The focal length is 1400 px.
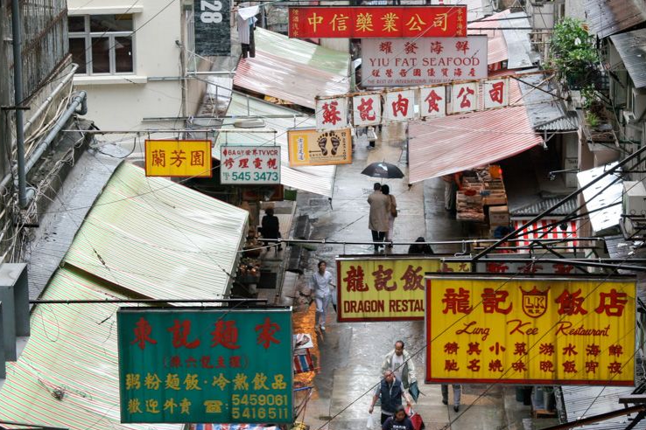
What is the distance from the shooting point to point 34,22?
1932cm

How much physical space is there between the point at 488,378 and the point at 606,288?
58.4 inches

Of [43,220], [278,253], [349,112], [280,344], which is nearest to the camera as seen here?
[280,344]

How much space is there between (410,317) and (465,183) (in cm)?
1273

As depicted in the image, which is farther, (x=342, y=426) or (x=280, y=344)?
(x=342, y=426)

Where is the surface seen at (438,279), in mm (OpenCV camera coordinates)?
(1127, 630, 13677)

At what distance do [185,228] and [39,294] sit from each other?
5614mm

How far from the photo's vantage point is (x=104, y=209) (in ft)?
70.1

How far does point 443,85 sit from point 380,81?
13.0 feet

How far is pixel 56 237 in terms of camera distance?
19023 millimetres

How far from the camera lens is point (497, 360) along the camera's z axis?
1399 cm

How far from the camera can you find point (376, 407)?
2225cm

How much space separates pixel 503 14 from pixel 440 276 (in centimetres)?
2607

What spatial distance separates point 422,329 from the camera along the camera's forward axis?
83.6 ft

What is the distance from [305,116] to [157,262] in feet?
35.6

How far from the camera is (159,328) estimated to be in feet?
44.9

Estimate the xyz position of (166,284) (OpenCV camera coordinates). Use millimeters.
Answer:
(-2187, 973, 19632)

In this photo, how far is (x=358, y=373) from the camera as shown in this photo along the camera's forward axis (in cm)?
2379

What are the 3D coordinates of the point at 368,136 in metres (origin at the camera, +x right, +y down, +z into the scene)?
(1.30, -2.25, 40.05)

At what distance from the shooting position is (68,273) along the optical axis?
1833 centimetres

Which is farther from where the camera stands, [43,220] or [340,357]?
[340,357]

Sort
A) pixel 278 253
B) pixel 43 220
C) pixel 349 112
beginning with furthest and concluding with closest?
pixel 278 253, pixel 349 112, pixel 43 220

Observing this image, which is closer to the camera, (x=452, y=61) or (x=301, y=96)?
(x=452, y=61)
